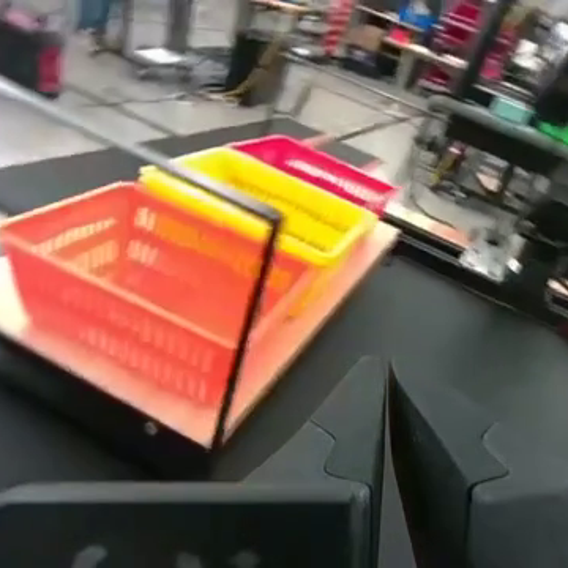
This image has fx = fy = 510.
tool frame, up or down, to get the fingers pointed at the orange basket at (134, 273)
down

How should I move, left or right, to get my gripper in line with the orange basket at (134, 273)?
left

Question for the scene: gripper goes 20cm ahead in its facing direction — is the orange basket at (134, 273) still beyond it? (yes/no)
yes

